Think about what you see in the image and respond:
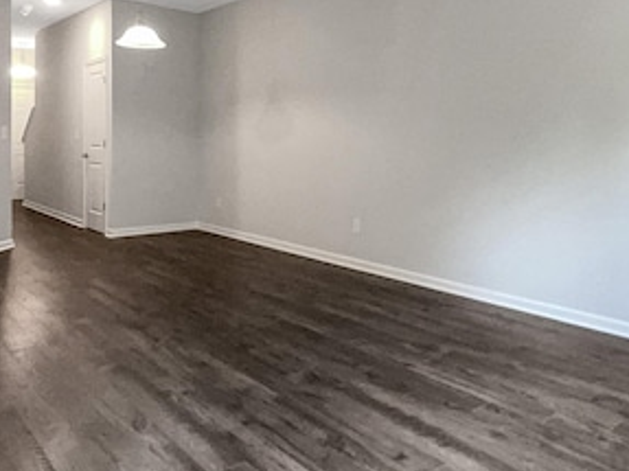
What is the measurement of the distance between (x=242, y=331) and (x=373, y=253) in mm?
1799

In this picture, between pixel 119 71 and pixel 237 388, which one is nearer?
pixel 237 388

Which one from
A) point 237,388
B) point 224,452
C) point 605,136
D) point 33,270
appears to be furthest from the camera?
point 33,270

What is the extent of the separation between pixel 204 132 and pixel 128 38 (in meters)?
2.40

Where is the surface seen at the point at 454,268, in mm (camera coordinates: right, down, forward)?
(1081, 225, 4122)

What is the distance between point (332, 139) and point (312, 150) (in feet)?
0.99

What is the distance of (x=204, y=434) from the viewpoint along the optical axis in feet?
7.21

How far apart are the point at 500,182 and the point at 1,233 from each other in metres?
4.80

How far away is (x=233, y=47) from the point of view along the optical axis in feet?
20.1

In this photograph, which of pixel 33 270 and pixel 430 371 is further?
pixel 33 270

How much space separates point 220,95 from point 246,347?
13.5 ft

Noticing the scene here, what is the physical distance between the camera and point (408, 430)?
7.33 feet

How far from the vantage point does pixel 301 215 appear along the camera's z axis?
5.50m

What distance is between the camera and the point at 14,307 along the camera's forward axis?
372 centimetres

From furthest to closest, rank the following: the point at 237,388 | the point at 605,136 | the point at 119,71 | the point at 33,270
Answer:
the point at 119,71
the point at 33,270
the point at 605,136
the point at 237,388

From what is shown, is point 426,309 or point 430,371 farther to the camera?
point 426,309

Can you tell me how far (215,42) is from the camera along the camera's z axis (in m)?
6.40

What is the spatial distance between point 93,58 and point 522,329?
5.68 metres

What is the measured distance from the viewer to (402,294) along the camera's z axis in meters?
4.15

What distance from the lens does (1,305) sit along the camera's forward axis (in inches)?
148

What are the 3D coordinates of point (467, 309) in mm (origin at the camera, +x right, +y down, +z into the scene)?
(1074, 491, 3768)

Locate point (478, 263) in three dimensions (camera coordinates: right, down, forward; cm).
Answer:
(122, 18, 396)

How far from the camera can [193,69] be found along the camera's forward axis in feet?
21.9
